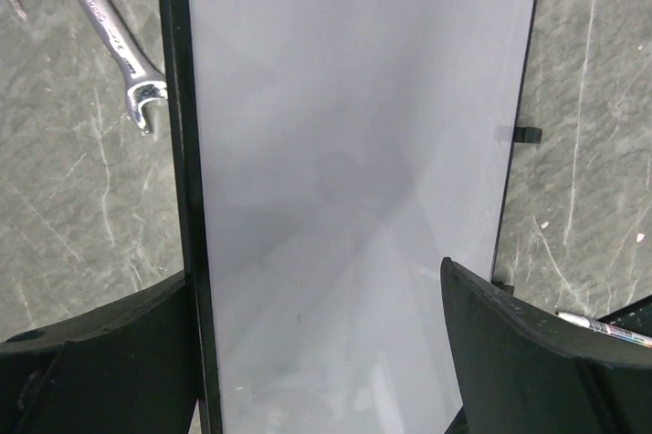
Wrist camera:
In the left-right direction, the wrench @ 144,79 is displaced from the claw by 0.16 metres to the left.
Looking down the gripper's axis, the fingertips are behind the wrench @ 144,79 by 0.20 metres.
